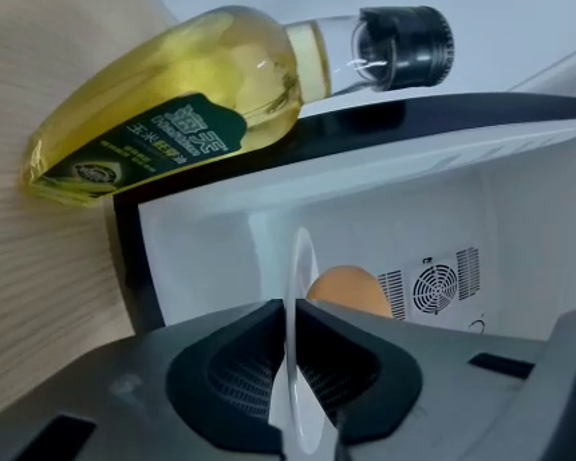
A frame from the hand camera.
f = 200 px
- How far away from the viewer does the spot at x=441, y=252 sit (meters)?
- It's 0.264 m away.
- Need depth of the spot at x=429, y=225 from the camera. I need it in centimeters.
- Roughly 26.2 cm.
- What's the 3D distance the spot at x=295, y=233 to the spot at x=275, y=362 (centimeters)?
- I'd say 18.9 cm.
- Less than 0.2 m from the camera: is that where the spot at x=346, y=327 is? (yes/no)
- Yes
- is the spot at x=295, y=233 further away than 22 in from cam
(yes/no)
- No
